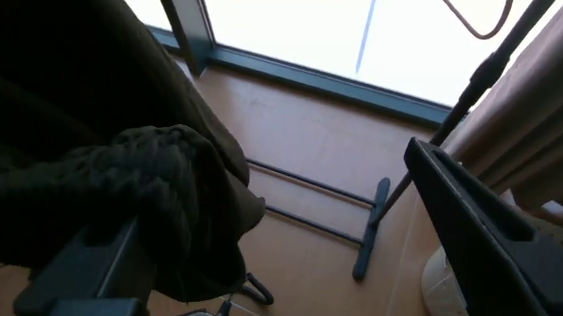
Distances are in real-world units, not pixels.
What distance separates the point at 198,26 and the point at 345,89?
77.4 centimetres

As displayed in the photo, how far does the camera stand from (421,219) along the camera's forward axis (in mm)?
1239

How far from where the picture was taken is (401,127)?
4.705 ft

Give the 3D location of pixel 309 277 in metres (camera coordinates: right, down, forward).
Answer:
(0.106, 0.461, 1.170)

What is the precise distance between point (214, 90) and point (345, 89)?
0.674 m

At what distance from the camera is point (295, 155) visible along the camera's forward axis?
1405 mm

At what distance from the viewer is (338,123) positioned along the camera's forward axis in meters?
1.466

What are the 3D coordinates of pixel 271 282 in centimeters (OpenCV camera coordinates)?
(-3.9, 47.9, 116.7)

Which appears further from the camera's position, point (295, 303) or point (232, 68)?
point (232, 68)

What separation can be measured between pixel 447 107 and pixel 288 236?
3.027 ft

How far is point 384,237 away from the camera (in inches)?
48.00

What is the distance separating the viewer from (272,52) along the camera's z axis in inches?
63.29

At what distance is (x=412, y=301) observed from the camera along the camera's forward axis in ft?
3.643

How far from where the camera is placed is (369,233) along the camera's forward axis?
1.206 meters

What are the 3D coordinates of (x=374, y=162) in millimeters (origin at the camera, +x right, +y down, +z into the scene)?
(408, 19, 1366)

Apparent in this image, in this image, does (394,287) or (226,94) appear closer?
(394,287)

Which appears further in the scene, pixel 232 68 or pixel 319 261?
pixel 232 68

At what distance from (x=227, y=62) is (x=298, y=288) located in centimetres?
116.2

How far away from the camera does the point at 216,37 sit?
166.5 cm

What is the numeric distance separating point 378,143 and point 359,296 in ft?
2.167

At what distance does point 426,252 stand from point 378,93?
734 millimetres
